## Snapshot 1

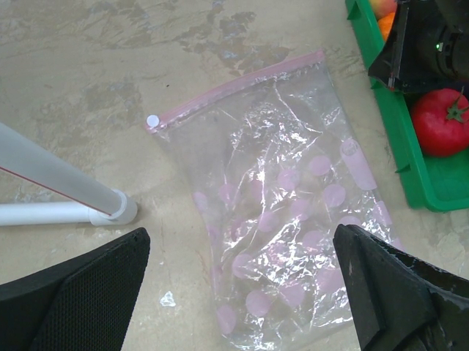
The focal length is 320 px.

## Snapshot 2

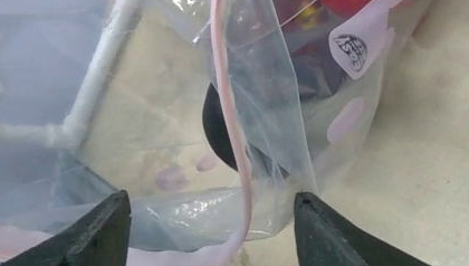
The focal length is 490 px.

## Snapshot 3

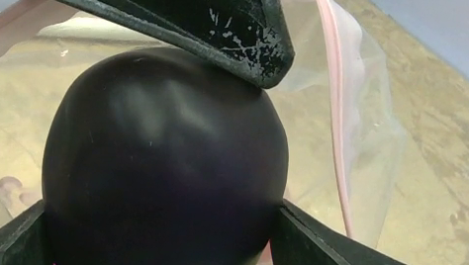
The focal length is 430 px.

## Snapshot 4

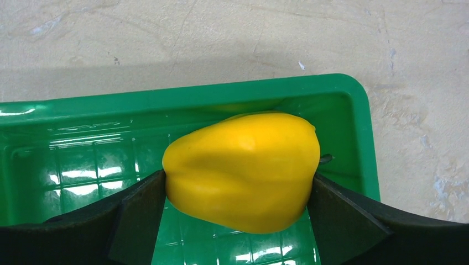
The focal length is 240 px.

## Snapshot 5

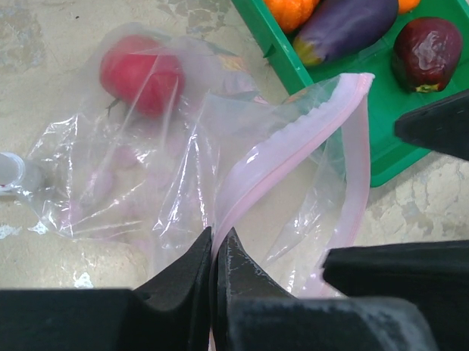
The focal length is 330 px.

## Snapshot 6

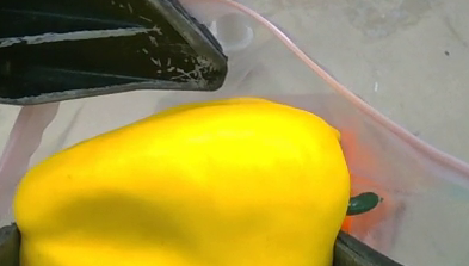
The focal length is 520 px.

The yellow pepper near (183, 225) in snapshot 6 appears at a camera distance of 0.12 meters.
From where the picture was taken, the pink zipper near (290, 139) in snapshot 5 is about 0.13 meters away.
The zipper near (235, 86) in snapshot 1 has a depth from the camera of 0.44 meters.
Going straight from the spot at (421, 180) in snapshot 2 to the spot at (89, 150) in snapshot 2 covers 0.46 meters.
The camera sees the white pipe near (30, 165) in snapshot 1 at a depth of 0.22 meters.
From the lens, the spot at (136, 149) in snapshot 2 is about 0.57 meters away.
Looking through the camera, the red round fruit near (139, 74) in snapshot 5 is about 0.29 meters away.
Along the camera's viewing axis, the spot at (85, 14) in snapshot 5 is 0.36 meters out.
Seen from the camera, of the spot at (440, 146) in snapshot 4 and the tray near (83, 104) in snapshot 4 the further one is the spot at (440, 146) in snapshot 4.
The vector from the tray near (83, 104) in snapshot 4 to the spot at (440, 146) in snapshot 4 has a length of 0.29 meters.
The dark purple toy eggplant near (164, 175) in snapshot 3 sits 0.10 meters from the camera.
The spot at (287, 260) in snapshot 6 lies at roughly 0.12 meters from the camera.
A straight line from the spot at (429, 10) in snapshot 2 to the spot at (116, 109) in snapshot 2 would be 0.41 meters long.
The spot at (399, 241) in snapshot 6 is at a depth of 0.41 meters.
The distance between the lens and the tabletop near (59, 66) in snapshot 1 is 0.47 meters.
